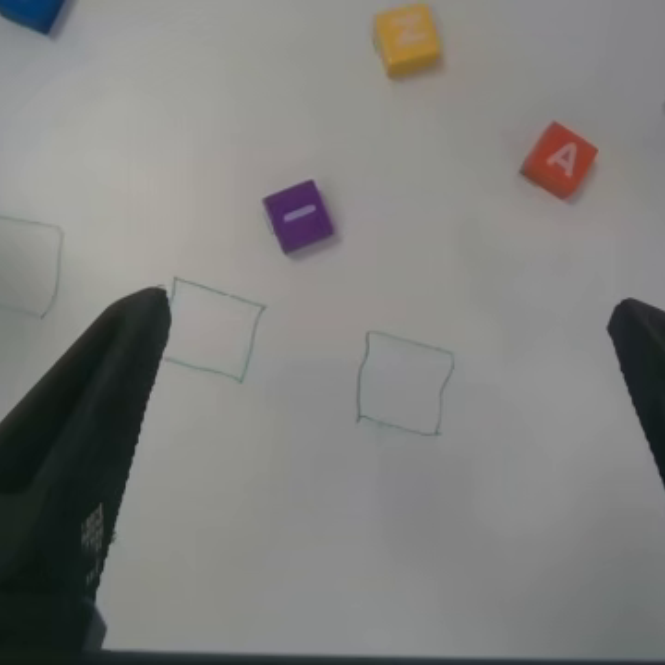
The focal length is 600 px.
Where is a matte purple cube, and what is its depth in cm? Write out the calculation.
Position in the image: (300, 220)
Edges: (287, 188), (310, 245)
Size in pixels = √((310 − 287)² + (245 − 188)²) = 61 px
Actual size ≈ 3.2 cm
Depth = focal length × actual size ÷ size in pixels = 600 × 3.2 ÷ 61 = 31.5 cm
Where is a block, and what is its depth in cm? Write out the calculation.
Position in the image: (558, 163)
Edges: (544, 186), (576, 135)
Size in pixels = √((576 − 544)² + (186 − 135)²) = 60 px
Actual size ≈ 3.3 cm
Depth = focal length × actual size ÷ size in pixels = 600 × 3.3 ÷ 60 = 33.0 cm
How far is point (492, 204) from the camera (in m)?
0.339
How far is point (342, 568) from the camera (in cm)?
32.8
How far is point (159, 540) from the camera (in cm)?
32.4
